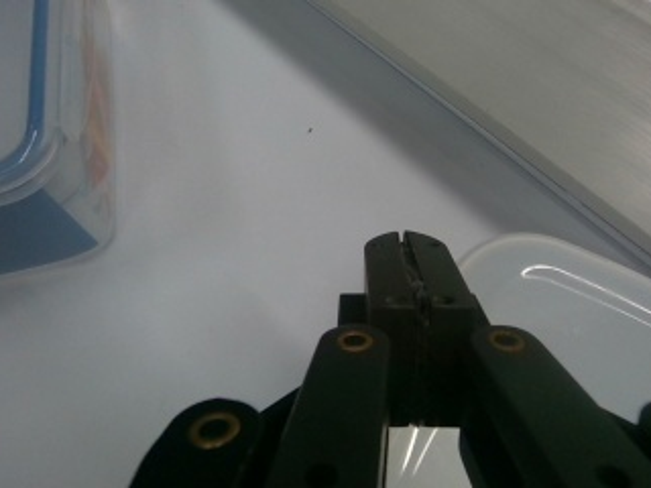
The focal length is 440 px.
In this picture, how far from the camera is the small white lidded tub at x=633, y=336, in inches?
7.0 in.
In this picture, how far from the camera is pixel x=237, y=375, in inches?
7.0 in.
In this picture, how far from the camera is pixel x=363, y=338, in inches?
2.9 in.
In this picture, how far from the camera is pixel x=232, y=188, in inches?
8.6 in.
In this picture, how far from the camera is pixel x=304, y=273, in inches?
7.8 in.
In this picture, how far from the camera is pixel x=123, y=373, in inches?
7.1 in.
